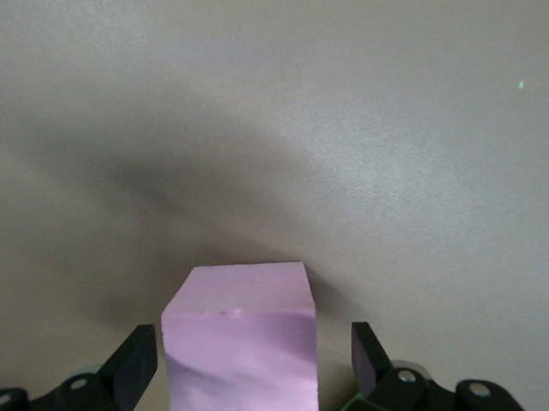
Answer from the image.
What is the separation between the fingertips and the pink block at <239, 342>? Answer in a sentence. Distance is 3.9 cm.
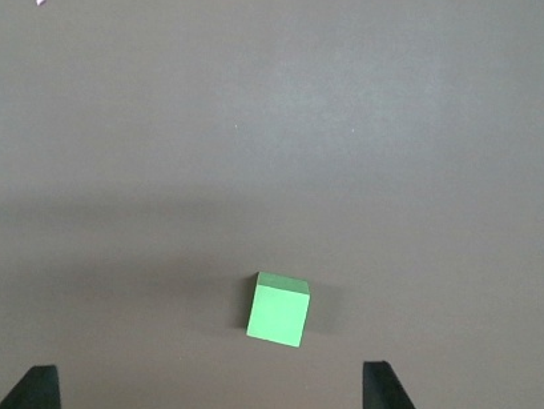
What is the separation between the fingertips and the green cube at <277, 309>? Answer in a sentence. Distance is 41.4 cm.
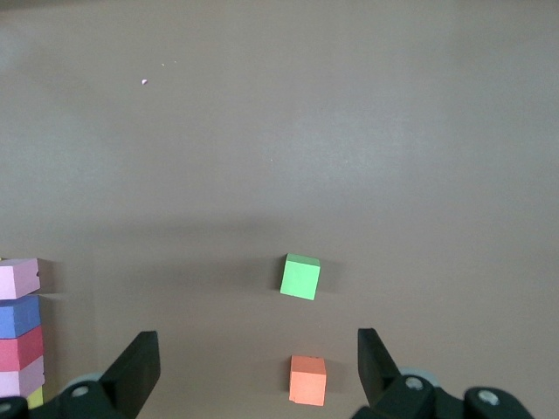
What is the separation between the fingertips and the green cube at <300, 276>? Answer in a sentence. Distance is 42.4 cm.
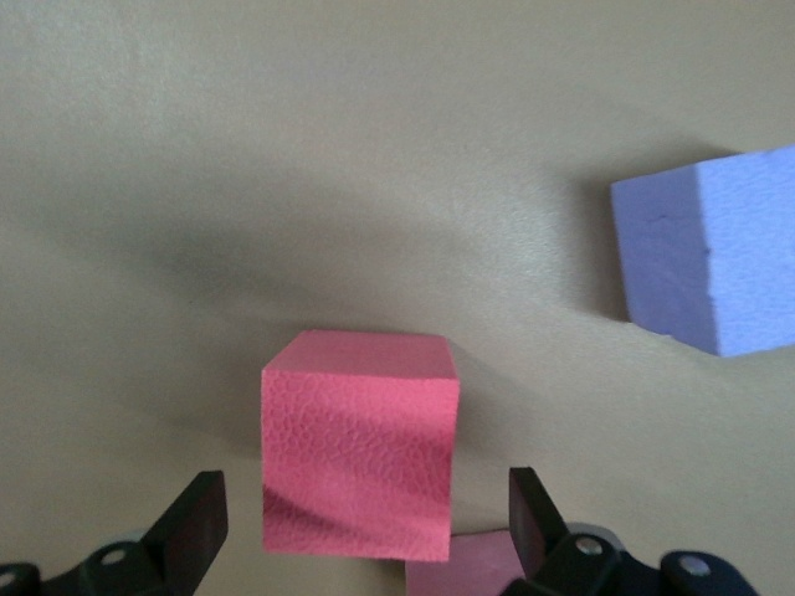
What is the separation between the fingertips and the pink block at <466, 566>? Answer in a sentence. Distance is 6.6 cm.
